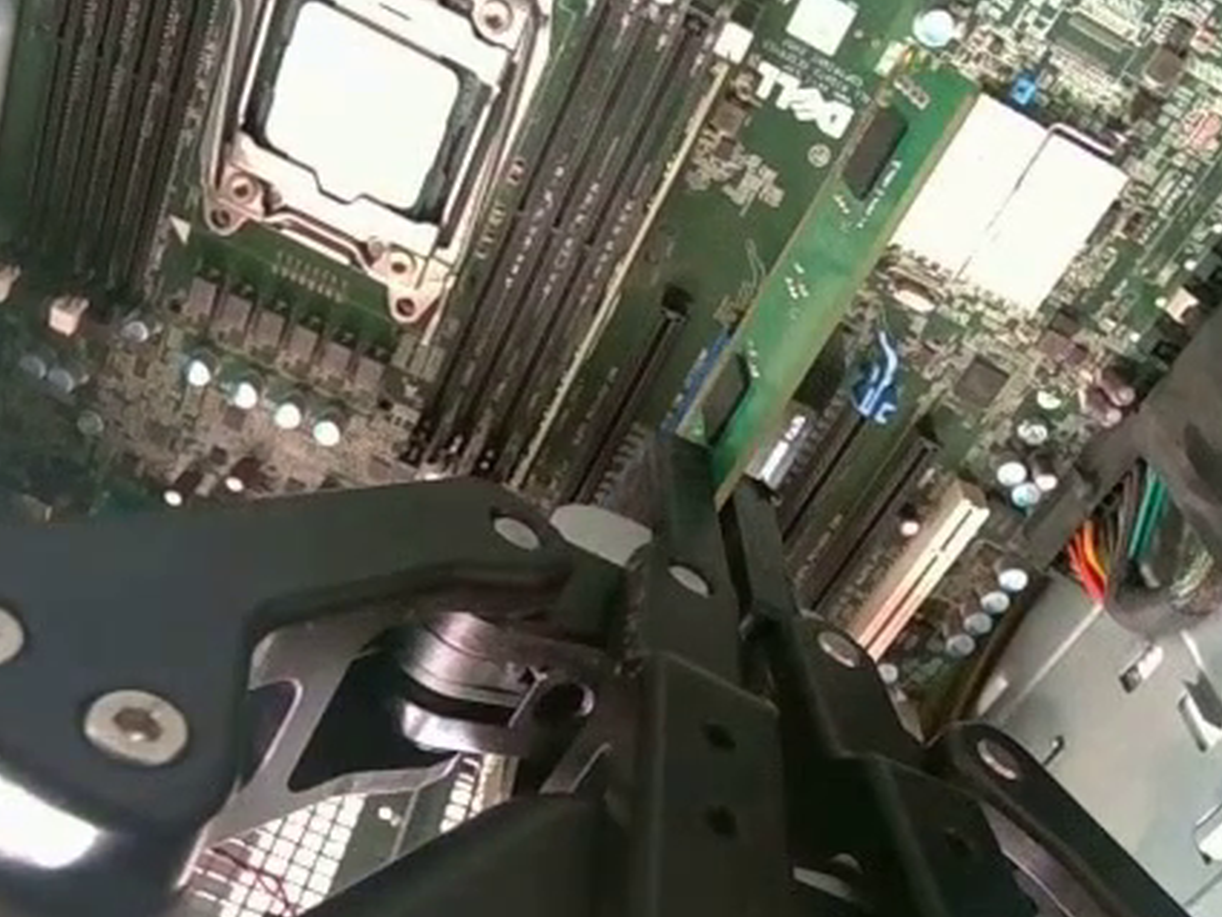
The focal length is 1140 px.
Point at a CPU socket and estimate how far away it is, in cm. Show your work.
Location: (380, 73)
Opposite edges: (222, 66), (510, 149)
Size in pixels = sqrt((510 - 222)^2 + (149 - 66)^2) = 300 px
Actual size: about 7.6 cm
Depth = focal length * actual size / size in pixels = 1140 * 7.6 / 300 = 28.9 cm
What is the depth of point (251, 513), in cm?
9.9
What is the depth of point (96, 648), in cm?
7.8
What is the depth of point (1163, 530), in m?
0.297
